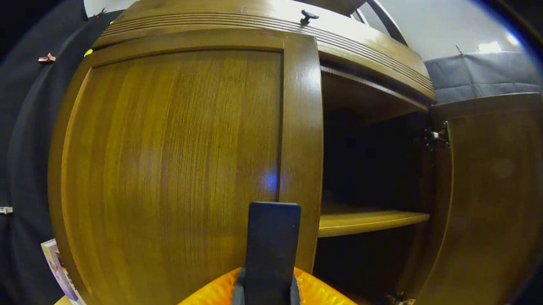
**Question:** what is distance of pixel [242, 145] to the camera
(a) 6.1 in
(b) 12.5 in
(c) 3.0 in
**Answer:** (a)

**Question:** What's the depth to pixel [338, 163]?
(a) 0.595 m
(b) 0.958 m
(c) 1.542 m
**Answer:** (a)

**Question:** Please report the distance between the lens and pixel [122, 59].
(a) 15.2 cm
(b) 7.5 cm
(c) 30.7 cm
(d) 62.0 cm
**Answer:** (a)

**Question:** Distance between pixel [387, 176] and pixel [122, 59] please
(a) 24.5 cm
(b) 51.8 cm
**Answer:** (b)

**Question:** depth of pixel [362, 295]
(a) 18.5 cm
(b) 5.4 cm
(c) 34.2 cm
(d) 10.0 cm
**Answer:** (c)

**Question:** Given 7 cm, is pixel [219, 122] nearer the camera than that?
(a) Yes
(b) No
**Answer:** (b)

